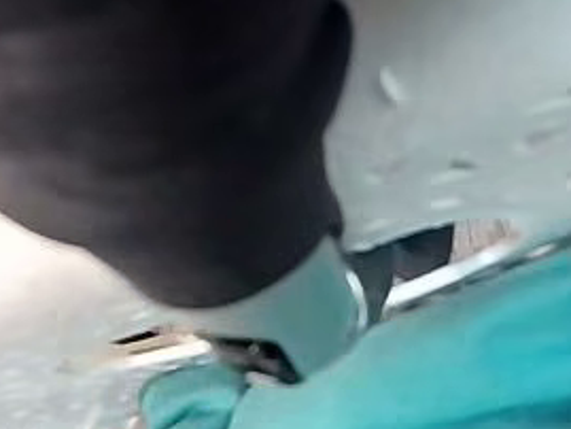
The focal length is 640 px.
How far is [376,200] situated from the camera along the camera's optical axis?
0.272 ft

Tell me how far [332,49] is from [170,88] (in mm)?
16

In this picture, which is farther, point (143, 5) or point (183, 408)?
point (183, 408)

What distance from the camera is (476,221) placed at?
0.10 metres

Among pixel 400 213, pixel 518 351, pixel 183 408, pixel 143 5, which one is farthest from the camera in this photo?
pixel 183 408

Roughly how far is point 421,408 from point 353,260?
5.3 cm

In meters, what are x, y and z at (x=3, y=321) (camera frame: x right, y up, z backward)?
(-0.042, -0.016, -0.107)

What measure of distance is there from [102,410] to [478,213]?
0.16 metres

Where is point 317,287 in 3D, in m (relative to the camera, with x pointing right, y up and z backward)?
(0.004, -0.009, -0.082)

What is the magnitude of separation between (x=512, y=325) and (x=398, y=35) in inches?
3.02

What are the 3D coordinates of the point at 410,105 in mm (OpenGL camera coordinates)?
(14, 12, -67)

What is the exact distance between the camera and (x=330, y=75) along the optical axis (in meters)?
0.06

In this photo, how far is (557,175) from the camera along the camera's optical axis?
0.285 feet

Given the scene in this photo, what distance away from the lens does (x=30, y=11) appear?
0.151ft

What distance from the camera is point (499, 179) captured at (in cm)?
8.4

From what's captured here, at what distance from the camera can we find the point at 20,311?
10.3cm

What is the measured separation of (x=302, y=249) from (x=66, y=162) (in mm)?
28

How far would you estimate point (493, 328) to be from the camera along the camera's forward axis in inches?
4.76

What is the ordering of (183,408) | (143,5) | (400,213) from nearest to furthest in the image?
(143,5) < (400,213) < (183,408)

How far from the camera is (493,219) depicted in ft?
0.33

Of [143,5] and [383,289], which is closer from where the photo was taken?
[143,5]

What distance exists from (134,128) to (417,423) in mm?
101

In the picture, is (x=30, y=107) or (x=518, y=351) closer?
(x=30, y=107)
